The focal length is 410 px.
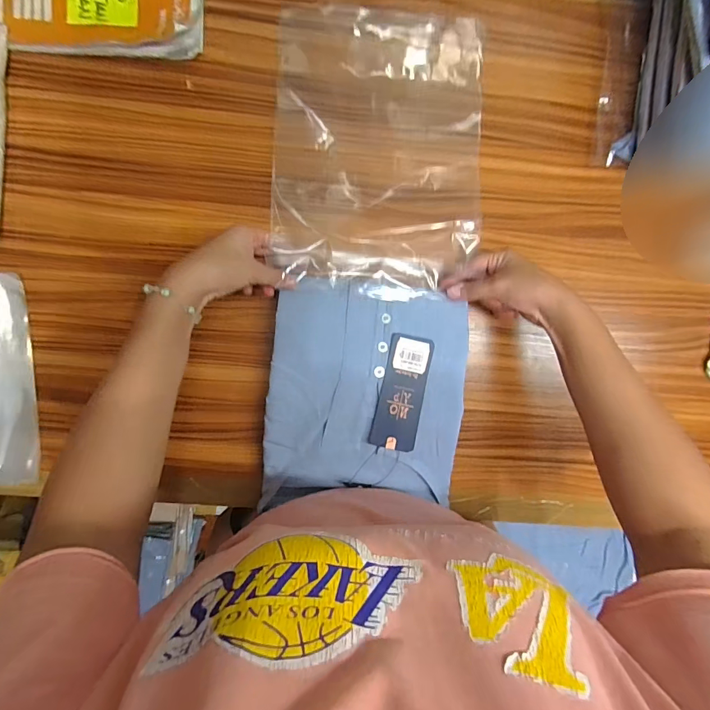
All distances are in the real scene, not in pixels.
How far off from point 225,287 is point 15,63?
0.34m

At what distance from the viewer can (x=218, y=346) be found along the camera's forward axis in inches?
17.58

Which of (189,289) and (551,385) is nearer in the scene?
(189,289)

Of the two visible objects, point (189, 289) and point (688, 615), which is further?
point (189, 289)

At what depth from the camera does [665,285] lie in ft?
1.58

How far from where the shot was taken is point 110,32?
427 mm

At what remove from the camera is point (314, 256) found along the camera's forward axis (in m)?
0.42

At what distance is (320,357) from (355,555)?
0.745ft

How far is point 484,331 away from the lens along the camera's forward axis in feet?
1.57

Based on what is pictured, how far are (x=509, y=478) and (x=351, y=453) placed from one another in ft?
0.67

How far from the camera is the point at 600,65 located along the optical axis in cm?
44.5

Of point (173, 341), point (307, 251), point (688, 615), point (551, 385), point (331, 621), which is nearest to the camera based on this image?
point (331, 621)

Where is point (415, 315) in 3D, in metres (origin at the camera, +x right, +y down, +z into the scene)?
(0.063, -0.042, 0.430)

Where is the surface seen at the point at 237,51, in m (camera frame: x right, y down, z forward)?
(-0.128, -0.331, 0.444)

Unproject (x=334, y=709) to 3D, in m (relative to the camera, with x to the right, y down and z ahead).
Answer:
(-0.008, 0.140, 0.161)

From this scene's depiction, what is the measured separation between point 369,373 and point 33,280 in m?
0.38

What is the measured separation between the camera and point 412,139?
455 millimetres

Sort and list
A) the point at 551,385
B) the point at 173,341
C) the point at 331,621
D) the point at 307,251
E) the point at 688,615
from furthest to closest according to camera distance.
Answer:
1. the point at 551,385
2. the point at 307,251
3. the point at 173,341
4. the point at 688,615
5. the point at 331,621

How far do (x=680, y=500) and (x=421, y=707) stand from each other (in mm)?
254

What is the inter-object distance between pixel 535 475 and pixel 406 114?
0.45 metres

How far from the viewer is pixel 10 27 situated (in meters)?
0.41

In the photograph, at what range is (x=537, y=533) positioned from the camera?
97.4cm

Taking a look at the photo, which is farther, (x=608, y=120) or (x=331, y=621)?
(x=608, y=120)
